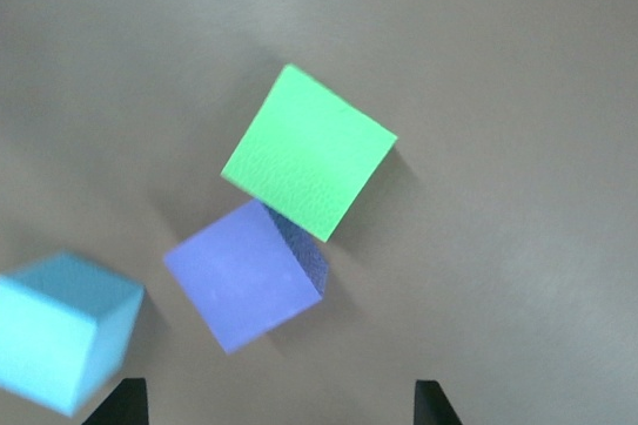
the green block at 309,152 width (real)	59 mm
the light blue block at 61,317 depth estimate	242 mm
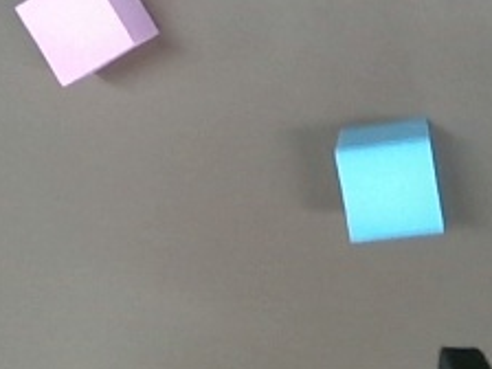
the light blue block at 387,170 width (real)	59 mm
the light blue block at 387,170 depth estimate	536 mm
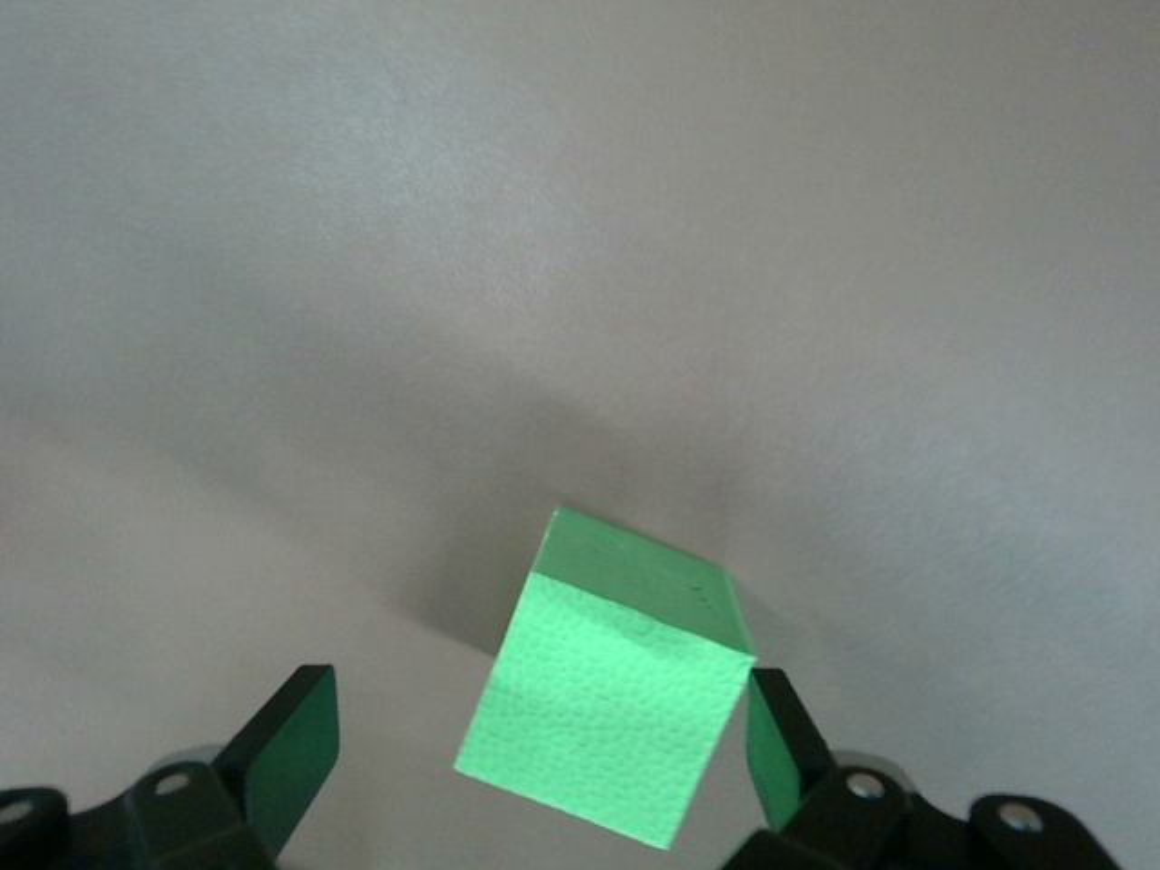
the green block at 626,653 depth estimate	175 mm
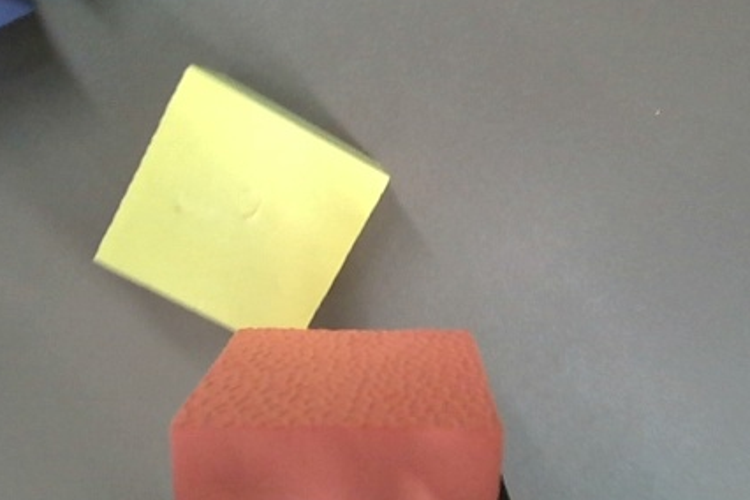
the yellow block at 245,210 depth estimate	189 mm
